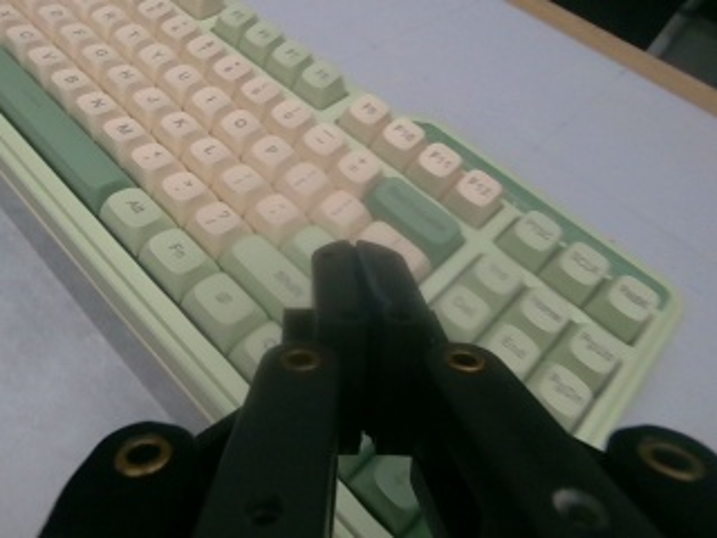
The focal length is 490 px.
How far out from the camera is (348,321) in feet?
0.27

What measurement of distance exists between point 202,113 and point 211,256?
0.231 ft

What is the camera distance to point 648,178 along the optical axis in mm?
293

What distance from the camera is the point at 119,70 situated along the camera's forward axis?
0.20m

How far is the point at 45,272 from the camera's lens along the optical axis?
0.17 m

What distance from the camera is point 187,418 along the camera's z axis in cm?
15.1

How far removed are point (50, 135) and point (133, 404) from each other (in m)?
0.10

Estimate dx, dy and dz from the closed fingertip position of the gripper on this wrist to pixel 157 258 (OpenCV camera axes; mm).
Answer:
(-62, -10, 37)

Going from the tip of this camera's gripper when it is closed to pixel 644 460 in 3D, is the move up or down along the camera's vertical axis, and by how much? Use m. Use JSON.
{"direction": "down", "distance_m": 0.016}

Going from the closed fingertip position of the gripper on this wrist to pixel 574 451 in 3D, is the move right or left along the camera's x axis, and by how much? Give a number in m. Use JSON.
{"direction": "right", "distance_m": 0.027}

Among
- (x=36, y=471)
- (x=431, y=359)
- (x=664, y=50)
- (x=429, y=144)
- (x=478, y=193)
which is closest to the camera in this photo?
(x=431, y=359)

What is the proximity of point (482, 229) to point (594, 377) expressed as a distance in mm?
64

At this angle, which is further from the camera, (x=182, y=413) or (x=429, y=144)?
(x=429, y=144)

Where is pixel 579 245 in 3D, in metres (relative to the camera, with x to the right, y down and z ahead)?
(0.078, -0.008, 0.181)

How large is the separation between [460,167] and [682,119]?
23.7 centimetres

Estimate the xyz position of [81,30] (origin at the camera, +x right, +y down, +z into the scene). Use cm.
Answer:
(-12.4, -10.8, 20.7)

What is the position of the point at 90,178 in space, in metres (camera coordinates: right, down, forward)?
(-0.094, -0.032, 0.162)

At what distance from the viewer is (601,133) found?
0.31 metres

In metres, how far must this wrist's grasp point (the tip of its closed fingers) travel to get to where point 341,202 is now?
0.07

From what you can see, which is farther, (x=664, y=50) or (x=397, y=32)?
(x=664, y=50)

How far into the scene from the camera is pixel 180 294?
0.15 m

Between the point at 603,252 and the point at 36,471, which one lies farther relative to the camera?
the point at 603,252

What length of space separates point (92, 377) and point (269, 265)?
0.07 meters

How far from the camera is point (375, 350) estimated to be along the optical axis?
81mm

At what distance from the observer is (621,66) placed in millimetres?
378

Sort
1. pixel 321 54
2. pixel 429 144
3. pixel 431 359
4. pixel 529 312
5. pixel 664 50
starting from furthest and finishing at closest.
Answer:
pixel 664 50, pixel 321 54, pixel 429 144, pixel 529 312, pixel 431 359

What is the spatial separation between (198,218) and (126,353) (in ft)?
0.17
